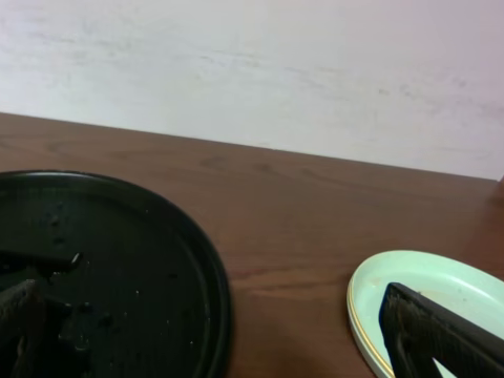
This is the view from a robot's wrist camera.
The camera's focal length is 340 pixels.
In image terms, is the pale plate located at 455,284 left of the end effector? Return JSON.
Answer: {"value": false}
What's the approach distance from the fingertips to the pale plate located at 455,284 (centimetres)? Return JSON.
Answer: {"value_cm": 20.2}
